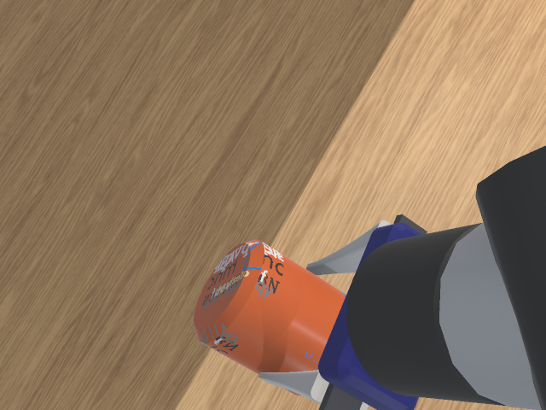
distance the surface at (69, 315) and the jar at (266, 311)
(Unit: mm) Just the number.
1351
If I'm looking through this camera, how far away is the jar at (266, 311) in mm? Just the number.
432
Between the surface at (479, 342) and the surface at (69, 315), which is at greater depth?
surface at (69, 315)
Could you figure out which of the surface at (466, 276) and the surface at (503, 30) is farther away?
surface at (503, 30)
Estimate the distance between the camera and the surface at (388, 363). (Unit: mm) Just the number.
323
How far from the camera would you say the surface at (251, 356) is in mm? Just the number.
444
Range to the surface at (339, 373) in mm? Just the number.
345
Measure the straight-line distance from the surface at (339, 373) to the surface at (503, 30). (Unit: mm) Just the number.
657
